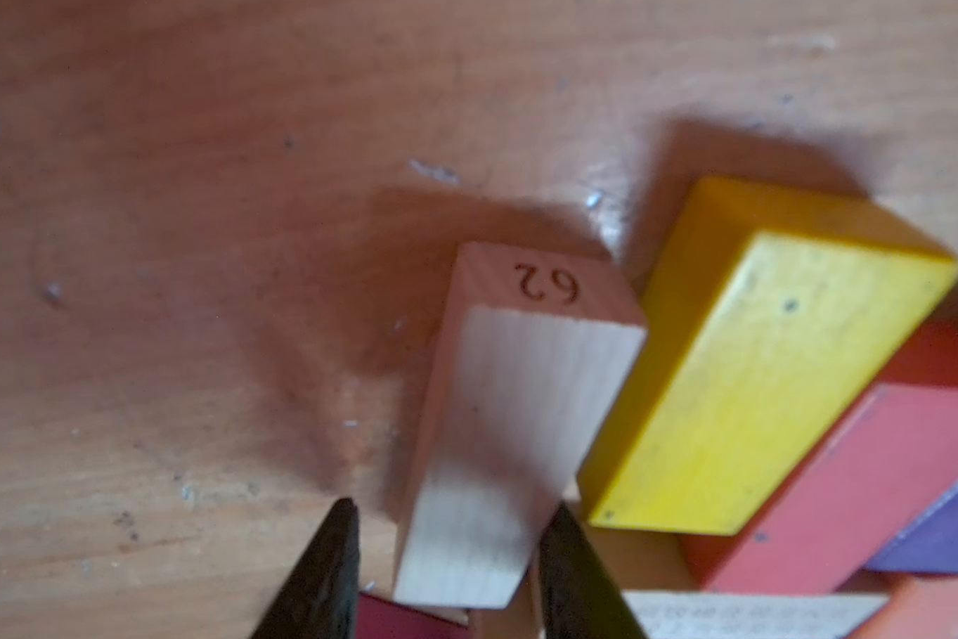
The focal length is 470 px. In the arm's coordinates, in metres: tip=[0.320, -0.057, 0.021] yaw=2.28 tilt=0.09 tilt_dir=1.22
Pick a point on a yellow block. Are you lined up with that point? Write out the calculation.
Yellow block: at (765, 371)
Where the gripper would land: (449, 520)
Error right in the picture ~ 0.044 m
Error up in the picture ~ 0.045 m
Picture right, in the arm's axes = (cos(yaw), sin(yaw)) = (cos(2.28), sin(2.28)) = (-0.651, 0.759)
Picture up, in the arm's axes = (-sin(yaw), cos(yaw)) = (-0.759, -0.651)
Move = error right * picture right + error up * picture up = 0.044 * (-0.651, 0.759) + 0.045 * (-0.759, -0.651) = (-0.063, 0.004) m
Target = tip + move = (0.320, -0.057) + (-0.063, 0.004) = (0.257, -0.053) m
Length of the move = sqrt((-0.063)**2 + 0.004**2) = 0.063 m
Lined up (within 0.02 m)? 0.063 >= 0.02, so no
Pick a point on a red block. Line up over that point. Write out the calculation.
Red block: at (875, 474)
Where the gripper would land: (449, 520)
Error right in the picture ~ 0.072 m
Error up in the picture ~ 0.021 m
Picture right, in the arm's axes = (cos(yaw), sin(yaw)) = (cos(2.28), sin(2.28)) = (-0.651, 0.759)
Picture up, in the arm's axes = (-sin(yaw), cos(yaw)) = (-0.759, -0.651)
Move = error right * picture right + error up * picture up = 0.072 * (-0.651, 0.759) + 0.021 * (-0.759, -0.651) = (-0.063, 0.041) m
Target = tip + move = (0.320, -0.057) + (-0.063, 0.041) = (0.257, -0.016) m
Length of the move = sqrt((-0.063)**2 + 0.041**2) = 0.075 m
Lined up before the move (within 0.02 m)? 0.075 >= 0.02, so no
